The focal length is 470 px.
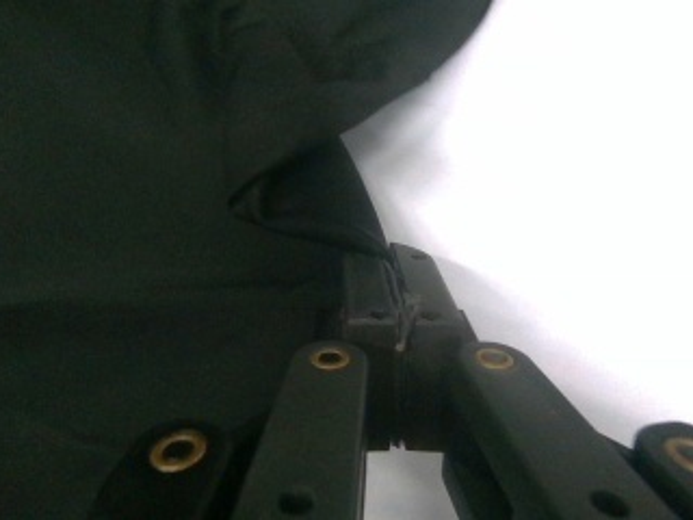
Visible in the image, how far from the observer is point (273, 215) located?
0.118 metres

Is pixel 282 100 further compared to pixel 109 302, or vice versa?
pixel 109 302

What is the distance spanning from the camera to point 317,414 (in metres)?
0.061

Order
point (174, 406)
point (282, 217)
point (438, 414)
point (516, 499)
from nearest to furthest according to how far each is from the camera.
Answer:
point (516, 499) → point (438, 414) → point (282, 217) → point (174, 406)

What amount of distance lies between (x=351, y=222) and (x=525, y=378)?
56mm

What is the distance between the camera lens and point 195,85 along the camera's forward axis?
0.495 feet

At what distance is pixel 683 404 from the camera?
0.108m

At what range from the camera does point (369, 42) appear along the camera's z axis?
12.7cm

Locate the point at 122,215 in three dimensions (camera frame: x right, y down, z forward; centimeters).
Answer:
(-7.4, -1.5, 15.2)

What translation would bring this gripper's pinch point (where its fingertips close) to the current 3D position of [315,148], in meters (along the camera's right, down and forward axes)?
(-0.014, -0.034, 0.005)

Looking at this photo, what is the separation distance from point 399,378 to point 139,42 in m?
0.147

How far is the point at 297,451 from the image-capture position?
0.055 meters

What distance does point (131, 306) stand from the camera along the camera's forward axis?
0.146 metres

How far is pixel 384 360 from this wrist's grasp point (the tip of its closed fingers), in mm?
34

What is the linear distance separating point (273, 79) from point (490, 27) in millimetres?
59

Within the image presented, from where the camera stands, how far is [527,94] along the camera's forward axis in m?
0.131

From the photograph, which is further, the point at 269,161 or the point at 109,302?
the point at 109,302

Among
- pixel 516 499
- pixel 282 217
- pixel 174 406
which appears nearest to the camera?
pixel 516 499

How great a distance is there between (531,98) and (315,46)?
6.2 cm

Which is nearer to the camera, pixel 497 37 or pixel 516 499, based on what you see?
pixel 516 499

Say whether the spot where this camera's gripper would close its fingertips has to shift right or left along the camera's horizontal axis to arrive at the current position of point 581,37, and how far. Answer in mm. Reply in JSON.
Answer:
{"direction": "right", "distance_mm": 60}

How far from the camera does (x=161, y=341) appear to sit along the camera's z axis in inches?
5.76

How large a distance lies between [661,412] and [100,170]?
17.2cm

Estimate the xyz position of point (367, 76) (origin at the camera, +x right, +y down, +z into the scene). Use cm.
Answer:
(0.5, -4.8, 12.4)

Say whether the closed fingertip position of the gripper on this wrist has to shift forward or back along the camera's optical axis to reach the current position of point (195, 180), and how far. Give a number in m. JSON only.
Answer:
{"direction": "forward", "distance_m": 0.039}

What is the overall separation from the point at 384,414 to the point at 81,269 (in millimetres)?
118

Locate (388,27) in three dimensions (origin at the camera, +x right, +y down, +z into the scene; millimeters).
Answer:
(11, -63, 126)
